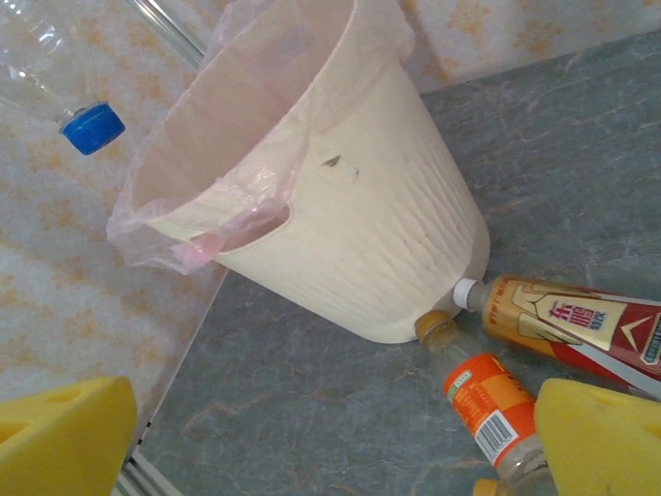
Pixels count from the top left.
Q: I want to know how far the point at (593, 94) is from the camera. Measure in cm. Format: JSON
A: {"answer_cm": 47.6}
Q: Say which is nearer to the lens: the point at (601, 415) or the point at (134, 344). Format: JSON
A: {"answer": "point at (601, 415)"}
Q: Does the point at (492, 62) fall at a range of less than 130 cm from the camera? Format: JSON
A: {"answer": true}
